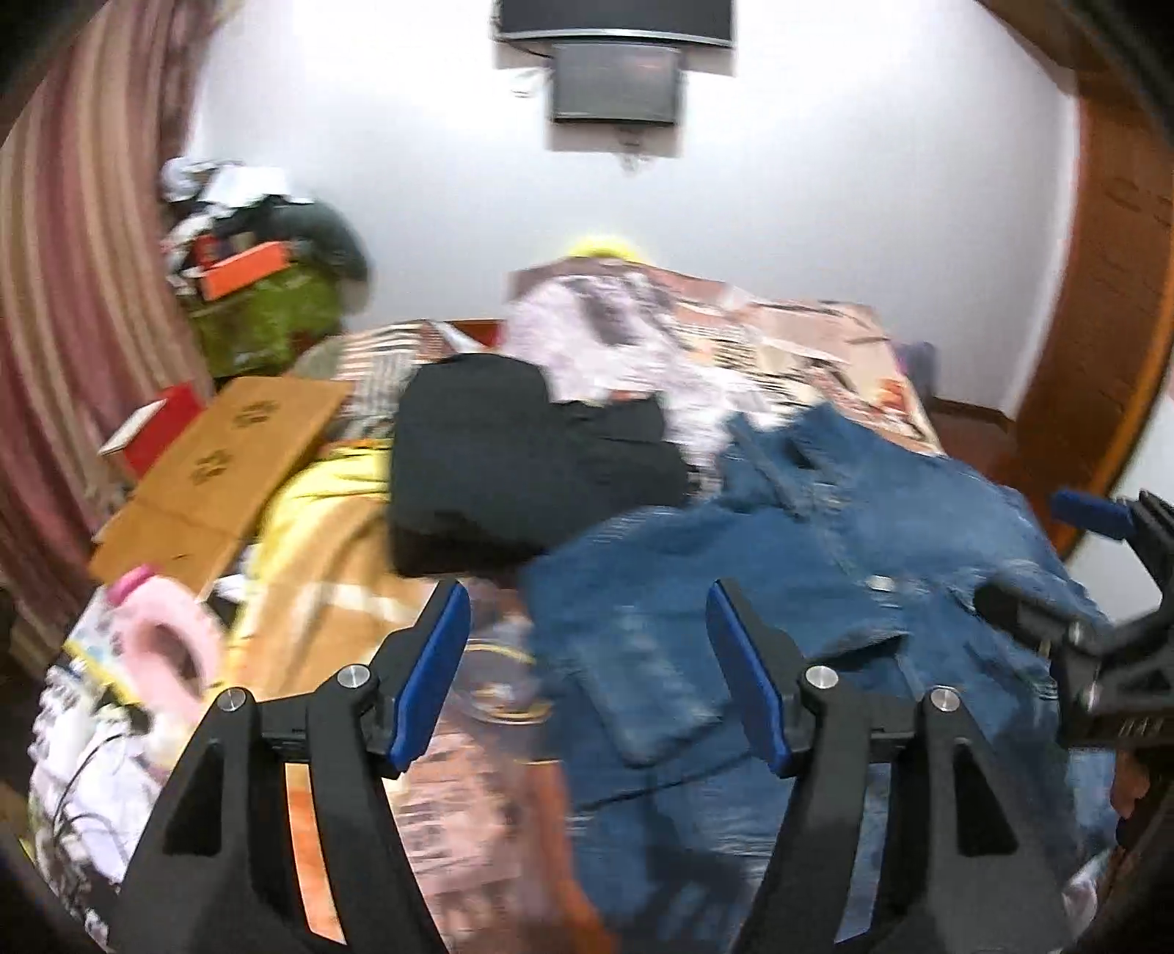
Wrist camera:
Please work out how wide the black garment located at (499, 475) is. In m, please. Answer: 0.258m
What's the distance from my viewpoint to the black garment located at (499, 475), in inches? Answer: 14.3in
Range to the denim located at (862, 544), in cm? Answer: 31.4cm
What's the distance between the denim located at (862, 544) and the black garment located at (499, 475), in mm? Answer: 303mm
